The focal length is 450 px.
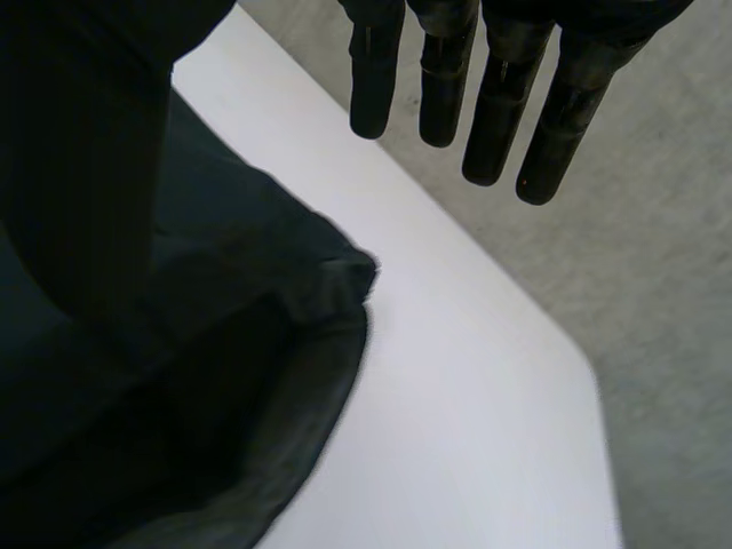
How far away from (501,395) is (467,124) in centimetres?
35.8

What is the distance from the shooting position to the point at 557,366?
0.549 meters

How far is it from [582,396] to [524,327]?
10.6cm

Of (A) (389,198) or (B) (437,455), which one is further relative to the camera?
(A) (389,198)

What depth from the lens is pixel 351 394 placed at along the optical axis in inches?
11.05

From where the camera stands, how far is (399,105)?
2.026ft

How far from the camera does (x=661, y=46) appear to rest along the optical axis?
49.1cm

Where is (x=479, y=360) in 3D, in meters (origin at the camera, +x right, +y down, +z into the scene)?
(0.111, 0.085, 0.426)

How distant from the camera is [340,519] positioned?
22.3 cm

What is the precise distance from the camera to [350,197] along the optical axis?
0.467 m

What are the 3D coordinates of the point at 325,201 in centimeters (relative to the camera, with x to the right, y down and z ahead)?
(-3.4, -6.5, 42.4)

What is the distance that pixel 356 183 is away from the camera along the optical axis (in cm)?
50.1

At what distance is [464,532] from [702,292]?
48.9 cm

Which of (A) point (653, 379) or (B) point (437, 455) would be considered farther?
(A) point (653, 379)

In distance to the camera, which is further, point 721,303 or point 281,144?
point 721,303

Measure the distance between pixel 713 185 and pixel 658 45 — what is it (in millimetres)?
174

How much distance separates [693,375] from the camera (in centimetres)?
60.5
